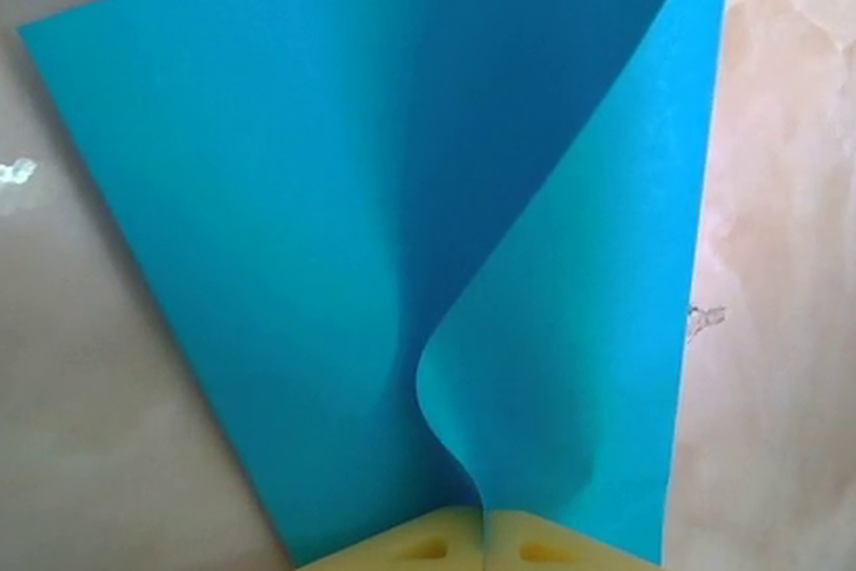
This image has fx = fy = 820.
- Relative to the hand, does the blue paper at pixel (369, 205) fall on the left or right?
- Left, I think.
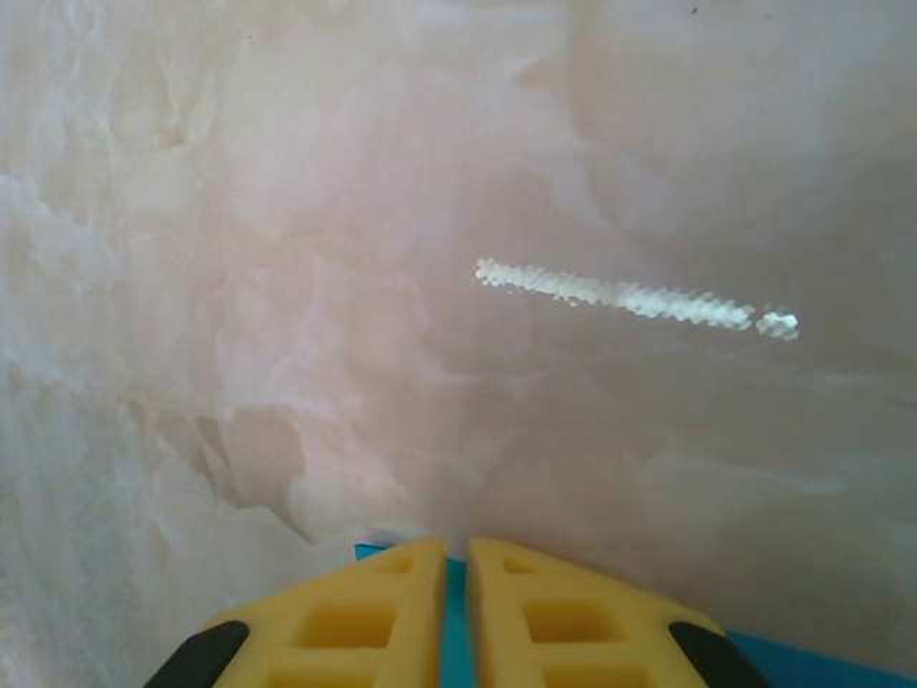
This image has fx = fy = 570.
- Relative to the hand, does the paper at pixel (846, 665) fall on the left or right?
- Right, I think.
